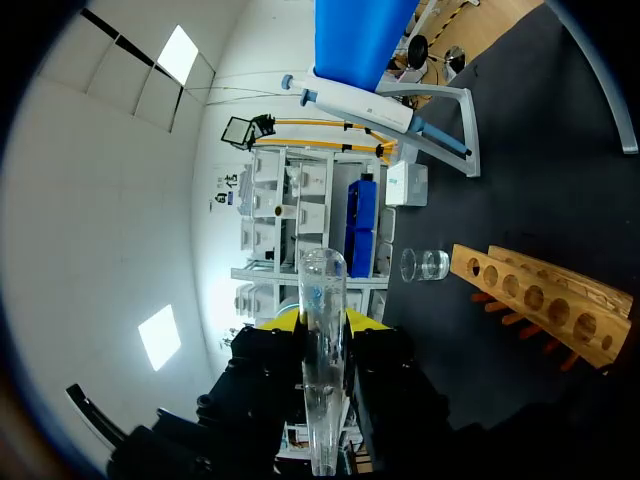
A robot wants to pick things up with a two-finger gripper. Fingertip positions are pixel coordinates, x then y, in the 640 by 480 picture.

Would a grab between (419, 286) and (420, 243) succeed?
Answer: Yes

